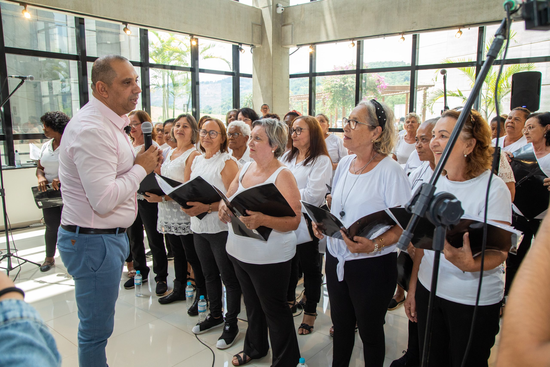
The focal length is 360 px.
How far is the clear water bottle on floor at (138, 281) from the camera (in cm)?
367.0
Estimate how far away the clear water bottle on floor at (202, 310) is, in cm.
304.3
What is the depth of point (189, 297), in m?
3.42
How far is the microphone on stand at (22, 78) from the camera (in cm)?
413.3
